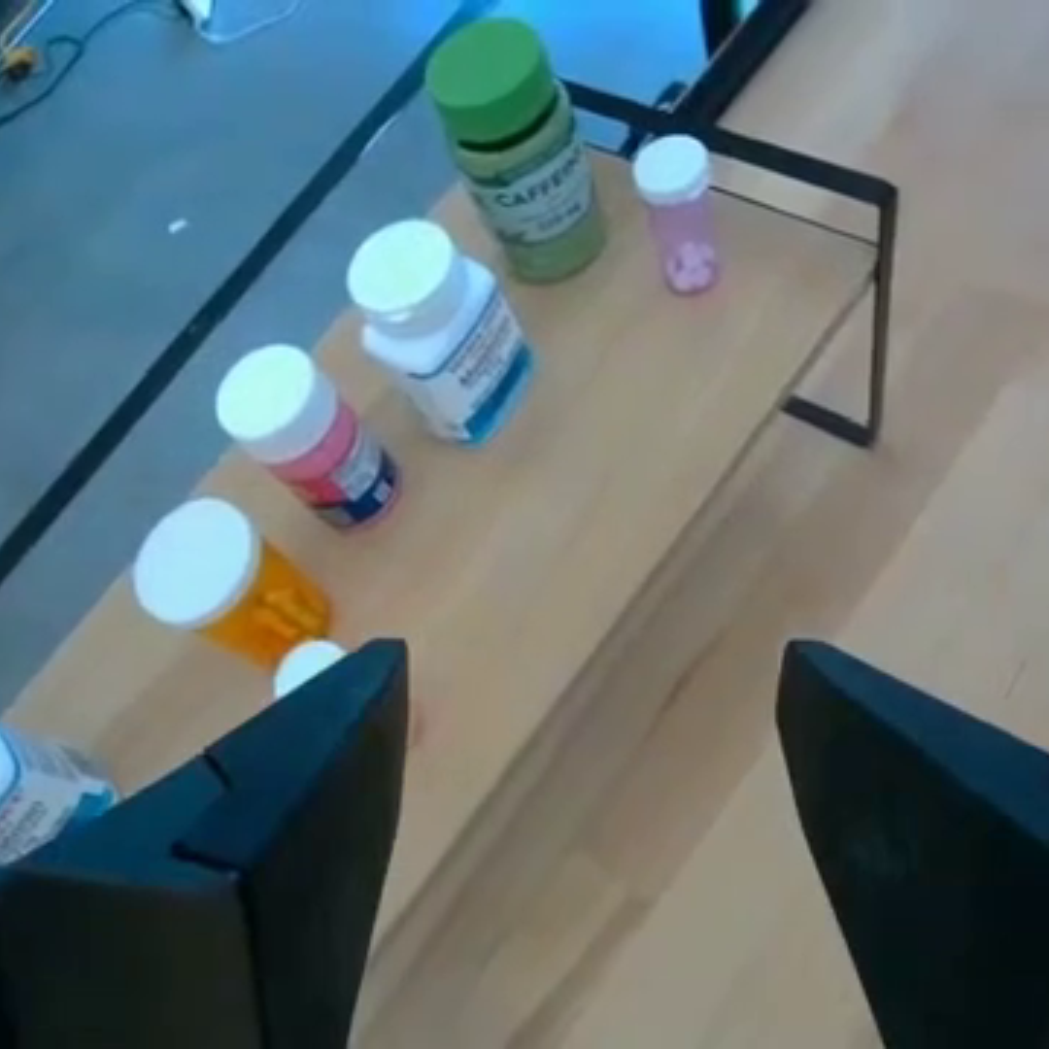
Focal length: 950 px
Could you tell me the width of the translucent white bottle @ 444,336? Tell me briefly.
Around 5.0 centimeters, I'd say.
will need to grip the white cap @ 196,558, how wide is it
Tell me briefly.
4.4 centimeters, roughly.
Need to know how long the translucent white bottle @ 444,336 is before moving on. Tell me briefly.
8.8 centimeters.
Distance from the translucent white bottle @ 444,336 to the white cap @ 196,558? Tell me briefly.
Roughly 11.4 centimeters.
Depth estimate for the white cap @ 196,558, please. Tell me briefly.
31.6 centimeters or so.
